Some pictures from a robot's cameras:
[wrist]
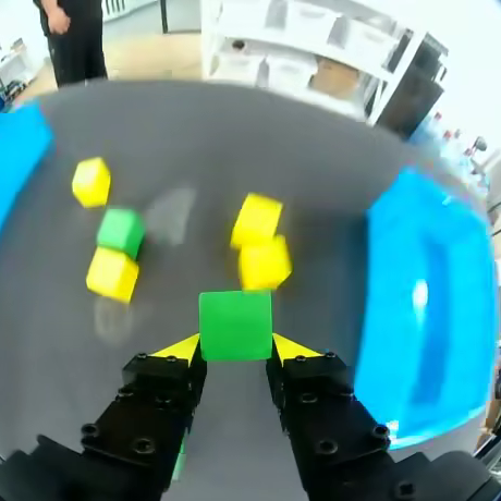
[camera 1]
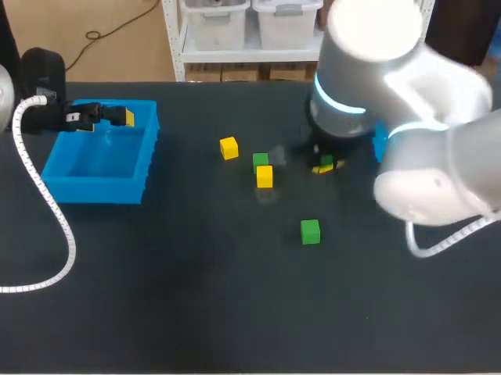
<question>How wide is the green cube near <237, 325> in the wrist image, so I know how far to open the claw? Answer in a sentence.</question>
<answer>In reality, the green cube near <237, 325> in the wrist image is 3.5 cm wide.</answer>
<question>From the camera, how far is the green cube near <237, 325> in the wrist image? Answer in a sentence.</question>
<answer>The green cube near <237, 325> in the wrist image is at a depth of 10.7 cm.</answer>
